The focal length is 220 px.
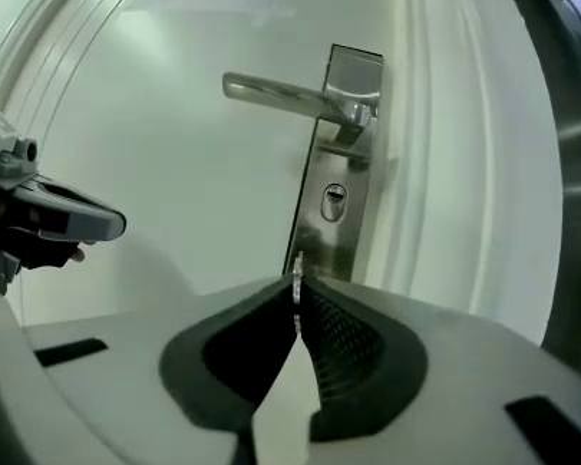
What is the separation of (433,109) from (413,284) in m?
0.178

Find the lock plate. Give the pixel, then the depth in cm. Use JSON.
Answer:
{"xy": [353, 72], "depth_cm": 20.5}

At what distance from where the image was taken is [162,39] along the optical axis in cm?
20.6

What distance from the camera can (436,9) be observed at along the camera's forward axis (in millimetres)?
155

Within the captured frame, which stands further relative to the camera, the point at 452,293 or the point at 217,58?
the point at 217,58

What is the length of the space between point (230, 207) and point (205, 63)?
0.192 metres

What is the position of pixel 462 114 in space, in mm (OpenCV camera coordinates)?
(183, -114, 165)

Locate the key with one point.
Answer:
[296,277]

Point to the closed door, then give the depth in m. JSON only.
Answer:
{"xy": [124, 129], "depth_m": 0.219}

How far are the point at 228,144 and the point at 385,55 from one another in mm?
235

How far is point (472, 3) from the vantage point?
0.458ft

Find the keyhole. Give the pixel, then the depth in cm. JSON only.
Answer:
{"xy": [332, 197], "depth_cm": 21.1}

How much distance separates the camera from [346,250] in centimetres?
21.6

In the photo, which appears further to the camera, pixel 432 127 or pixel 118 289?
pixel 118 289

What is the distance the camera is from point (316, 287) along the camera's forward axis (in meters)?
0.104

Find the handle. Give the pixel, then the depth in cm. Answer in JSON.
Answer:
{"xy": [283, 94], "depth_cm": 14.9}

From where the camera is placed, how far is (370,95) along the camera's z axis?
205 millimetres

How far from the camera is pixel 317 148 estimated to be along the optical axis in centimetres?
20.7

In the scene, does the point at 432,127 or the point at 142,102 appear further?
the point at 142,102

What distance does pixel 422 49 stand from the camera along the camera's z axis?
0.171 metres

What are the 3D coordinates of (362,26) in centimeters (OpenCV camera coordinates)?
(10.1, -27.9, 20.3)

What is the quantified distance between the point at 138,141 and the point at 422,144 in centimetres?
32.8
